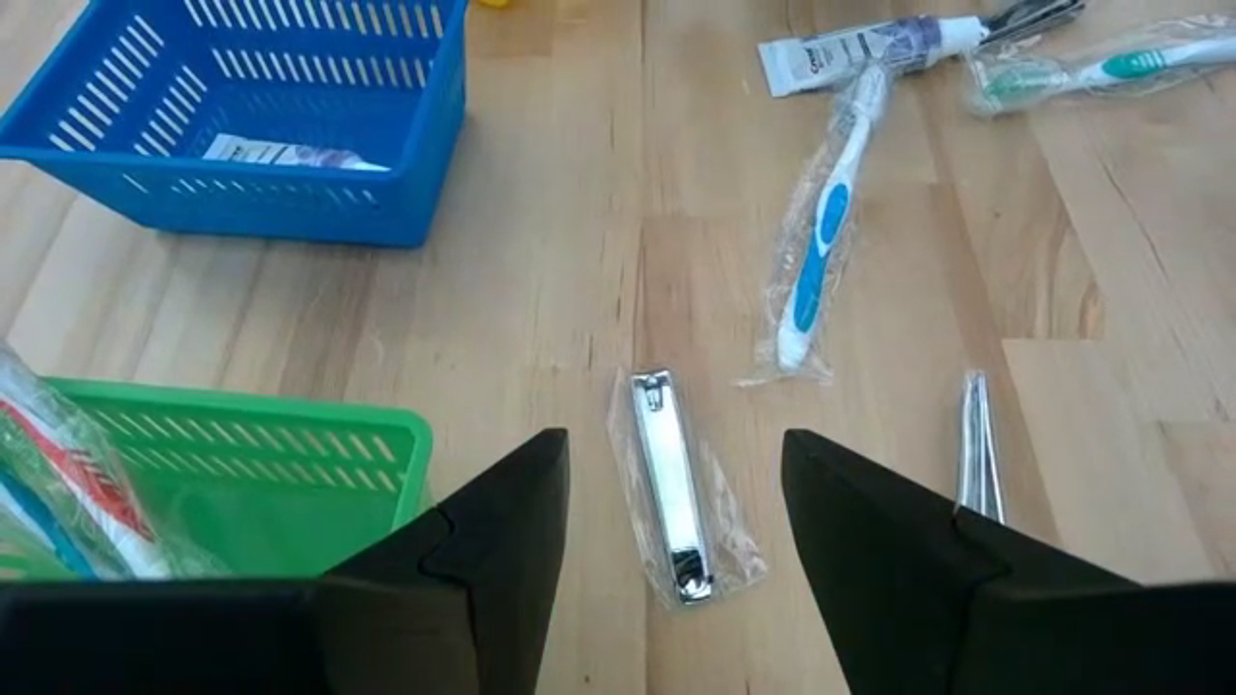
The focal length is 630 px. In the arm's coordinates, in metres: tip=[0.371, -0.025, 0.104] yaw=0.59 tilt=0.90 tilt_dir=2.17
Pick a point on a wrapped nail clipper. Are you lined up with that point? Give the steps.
Wrapped nail clipper: at (669, 506)
Where the gripper would land if it went straight down: (661, 587)
Offset right in the image: about 0.003 m
Offset up in the image: about 0.023 m
Image right, in the arm's axes = (cos(yaw), sin(yaw)) = (cos(0.59), sin(0.59)) = (0.831, 0.556)
Image up, in the arm's axes = (-sin(yaw), cos(yaw)) = (-0.556, 0.831)
Move = offset right * image right + offset up * image up = 0.003 * (0.831, 0.556) + 0.023 * (-0.556, 0.831) = (-0.010, 0.021) m
Target = tip + move = (0.371, -0.025) + (-0.010, 0.021) = (0.361, -0.004) m
Distance to move = sqrt((-0.010)^2 + 0.021^2) = 0.023 m
Lined up (within 0.02 m)? 0.023 >= 0.02, so no
